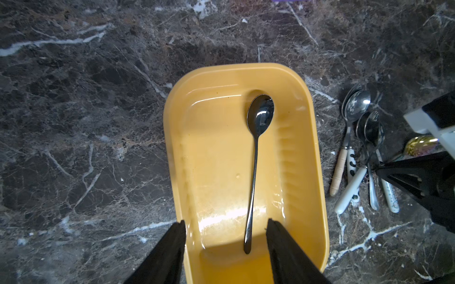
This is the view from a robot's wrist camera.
My fingers vs the storage box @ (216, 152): how far apart, left to right? Measure in centimetres.
=> 1.0 cm to the left.
Must the jaws be moved left so they line up with the dark spoon?
A. Yes
B. No
=> B
What's the depth to the dark spoon?
A. 12.5 cm
B. 22.9 cm
C. 41.7 cm
=> B
The storage box: still ahead of the fingertips after they advance 20 cm in the direction they face?
A. Yes
B. No
=> B
